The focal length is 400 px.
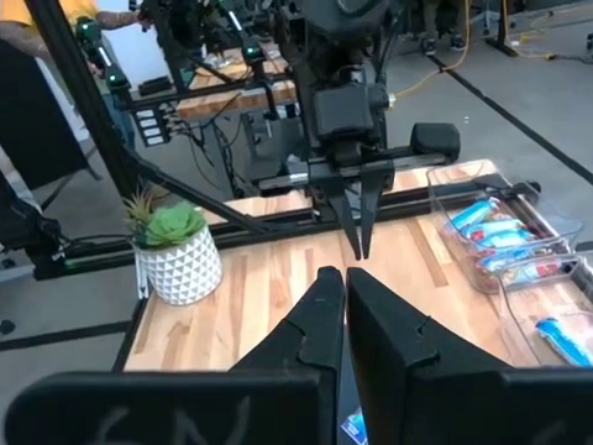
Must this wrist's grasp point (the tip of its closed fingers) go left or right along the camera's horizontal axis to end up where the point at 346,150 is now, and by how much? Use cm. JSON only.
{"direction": "right", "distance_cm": 2.7}

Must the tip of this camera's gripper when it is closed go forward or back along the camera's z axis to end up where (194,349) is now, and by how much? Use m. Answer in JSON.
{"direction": "forward", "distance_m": 0.540}

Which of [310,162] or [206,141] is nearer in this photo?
[310,162]

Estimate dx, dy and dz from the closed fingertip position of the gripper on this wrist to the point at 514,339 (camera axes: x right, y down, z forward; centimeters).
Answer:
(29.2, 14.7, 44.3)

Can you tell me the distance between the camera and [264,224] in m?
0.84

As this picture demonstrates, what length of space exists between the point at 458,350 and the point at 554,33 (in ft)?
18.46

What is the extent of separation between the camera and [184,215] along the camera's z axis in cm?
69.5

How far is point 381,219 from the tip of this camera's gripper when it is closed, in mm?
735

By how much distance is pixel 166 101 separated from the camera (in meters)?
1.79

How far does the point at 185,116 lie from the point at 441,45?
13.439 ft

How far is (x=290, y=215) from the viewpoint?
34.42 inches

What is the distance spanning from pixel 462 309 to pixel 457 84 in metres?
3.64

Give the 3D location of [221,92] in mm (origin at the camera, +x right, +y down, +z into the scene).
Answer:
(-326, -571, 1770)

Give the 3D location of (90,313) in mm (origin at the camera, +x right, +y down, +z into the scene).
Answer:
(-1022, 451, 2037)

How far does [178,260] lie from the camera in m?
0.68

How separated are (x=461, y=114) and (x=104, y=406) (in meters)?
3.51

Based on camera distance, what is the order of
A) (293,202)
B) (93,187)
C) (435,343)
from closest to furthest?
(435,343) < (293,202) < (93,187)

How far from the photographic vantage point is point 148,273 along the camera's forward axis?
0.71 metres

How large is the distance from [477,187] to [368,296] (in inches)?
33.10

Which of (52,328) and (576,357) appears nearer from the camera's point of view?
(576,357)

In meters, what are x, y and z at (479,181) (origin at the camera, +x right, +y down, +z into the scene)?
(0.393, -0.089, 0.844)

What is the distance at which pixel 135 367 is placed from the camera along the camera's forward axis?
641mm

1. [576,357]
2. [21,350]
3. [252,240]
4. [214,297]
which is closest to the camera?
[576,357]

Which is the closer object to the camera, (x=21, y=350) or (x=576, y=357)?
(x=576, y=357)

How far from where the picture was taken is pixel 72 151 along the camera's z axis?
336.1cm

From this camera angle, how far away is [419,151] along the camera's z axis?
1.105 ft

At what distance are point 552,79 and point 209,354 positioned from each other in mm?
3964
